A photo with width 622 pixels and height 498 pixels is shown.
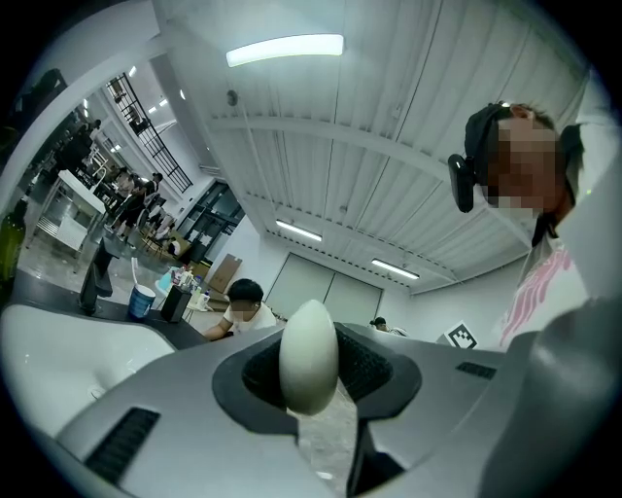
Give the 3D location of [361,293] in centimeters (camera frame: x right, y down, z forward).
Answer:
(158.5, 142.1, 466.4)

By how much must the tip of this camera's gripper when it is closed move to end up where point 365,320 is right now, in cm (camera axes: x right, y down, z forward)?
(166.9, 218.4, 418.7)

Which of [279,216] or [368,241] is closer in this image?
[368,241]

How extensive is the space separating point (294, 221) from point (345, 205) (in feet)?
5.12

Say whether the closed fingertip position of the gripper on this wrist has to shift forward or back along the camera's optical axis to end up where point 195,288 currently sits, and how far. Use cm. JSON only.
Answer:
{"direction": "forward", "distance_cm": 95.6}

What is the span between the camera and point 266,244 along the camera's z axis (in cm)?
504.2

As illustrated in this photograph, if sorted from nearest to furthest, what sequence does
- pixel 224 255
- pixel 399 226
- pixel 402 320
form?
pixel 399 226
pixel 402 320
pixel 224 255

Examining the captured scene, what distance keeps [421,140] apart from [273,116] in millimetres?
1840

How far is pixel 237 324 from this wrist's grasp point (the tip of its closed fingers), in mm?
1143

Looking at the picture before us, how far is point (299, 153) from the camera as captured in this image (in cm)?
196.9

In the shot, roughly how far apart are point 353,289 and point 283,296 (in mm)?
2310

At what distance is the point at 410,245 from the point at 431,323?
93.44 inches

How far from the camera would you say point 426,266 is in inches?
108.93

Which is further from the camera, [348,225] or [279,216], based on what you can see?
[279,216]

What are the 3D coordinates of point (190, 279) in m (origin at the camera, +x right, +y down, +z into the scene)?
(-1.019, 0.241, 1.001)

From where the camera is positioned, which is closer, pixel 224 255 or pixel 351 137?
pixel 351 137

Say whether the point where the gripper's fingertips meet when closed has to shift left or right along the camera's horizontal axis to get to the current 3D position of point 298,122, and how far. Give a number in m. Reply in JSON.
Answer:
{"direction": "left", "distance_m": 0.185}

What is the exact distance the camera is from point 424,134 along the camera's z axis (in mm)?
1069

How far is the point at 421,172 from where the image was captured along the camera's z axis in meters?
1.44

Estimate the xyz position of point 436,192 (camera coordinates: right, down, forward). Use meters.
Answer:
(1.634, -0.779, 1.529)

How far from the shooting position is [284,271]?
487.6cm

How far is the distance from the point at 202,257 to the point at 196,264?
57.9cm

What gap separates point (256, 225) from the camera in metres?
4.51

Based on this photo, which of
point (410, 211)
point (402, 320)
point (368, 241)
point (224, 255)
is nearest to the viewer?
point (410, 211)

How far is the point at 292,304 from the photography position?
447.0cm

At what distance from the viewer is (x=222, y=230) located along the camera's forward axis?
5.41 m

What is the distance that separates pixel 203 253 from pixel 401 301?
751.7 centimetres
